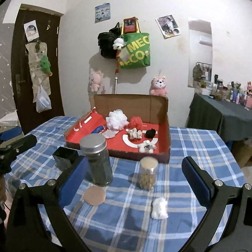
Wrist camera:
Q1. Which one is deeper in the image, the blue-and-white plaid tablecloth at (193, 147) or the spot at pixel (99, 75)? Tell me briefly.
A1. It's the spot at pixel (99, 75).

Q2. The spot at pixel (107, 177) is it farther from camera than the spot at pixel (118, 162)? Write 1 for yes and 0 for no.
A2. 0

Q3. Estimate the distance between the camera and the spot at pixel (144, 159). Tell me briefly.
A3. Estimated at 25.3 centimeters.

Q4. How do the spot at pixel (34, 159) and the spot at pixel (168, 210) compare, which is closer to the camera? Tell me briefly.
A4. The spot at pixel (168, 210) is the nearer one.

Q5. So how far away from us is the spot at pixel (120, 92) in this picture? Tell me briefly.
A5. Estimated at 141.4 centimeters.

